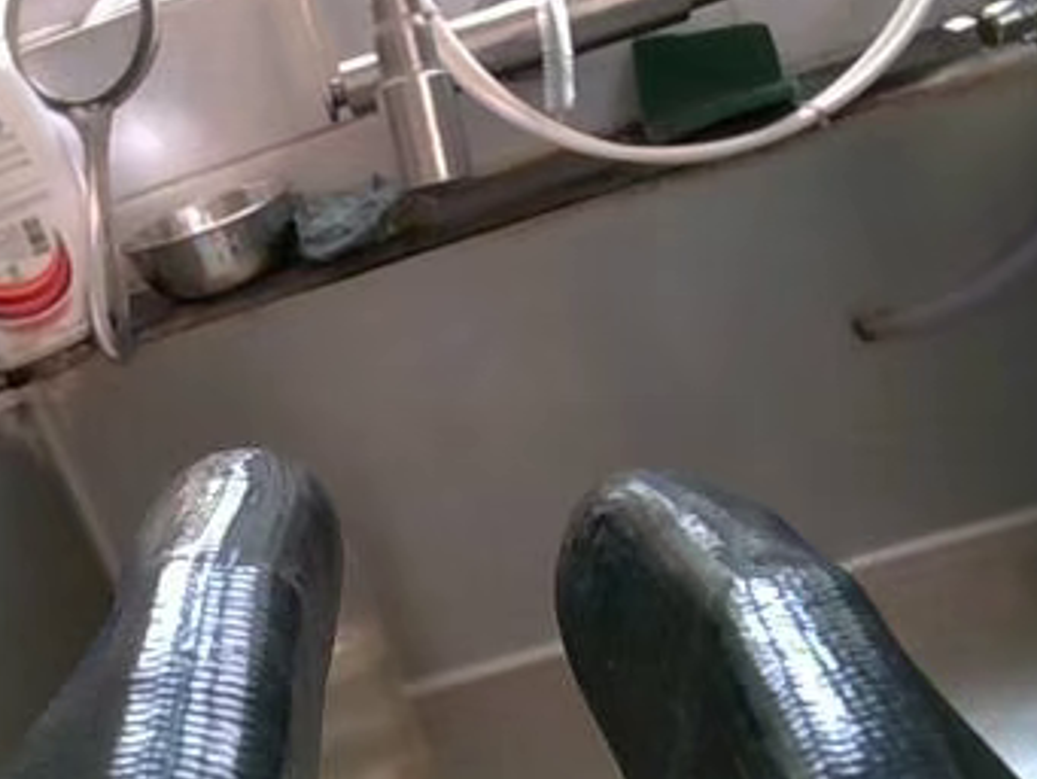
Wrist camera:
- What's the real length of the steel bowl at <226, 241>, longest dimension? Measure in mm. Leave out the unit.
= 70
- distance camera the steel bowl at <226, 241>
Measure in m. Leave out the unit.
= 0.541
